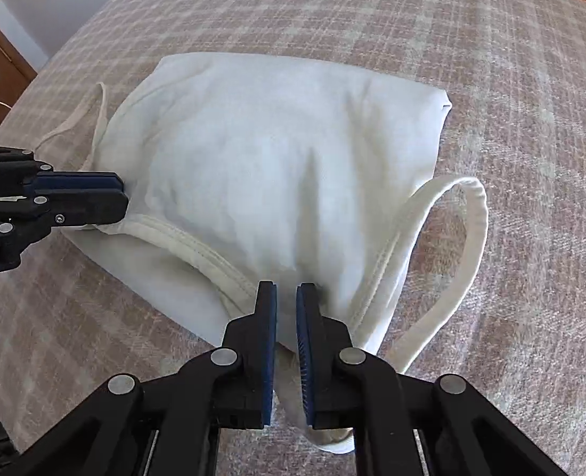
**How far back from the lens is the spot at (145,313)?
Options: 27.9 in | 6.1 in | 59.7 in | 13.0 in**
6.1 in

**How far does the spot at (202,363) lie from the point of view of this shot?
Options: 1.0 in | 0.6 in | 3.0 in | 1.8 in**
3.0 in

**Is the spot at (449,327) located more distant from the camera compared to the spot at (311,317)?
Options: Yes | No**
Yes

**Say which is nearer to the lens: the spot at (345,460) or the spot at (108,384).
Options: the spot at (108,384) | the spot at (345,460)**
the spot at (108,384)

**The spot at (237,440) — depth?
Options: 9.4 in | 4.8 in**
4.8 in

**If you stretched a string from the spot at (449,327) straight to the spot at (145,313), how long would it be?
Options: 10.3 in | 5.7 in**
5.7 in

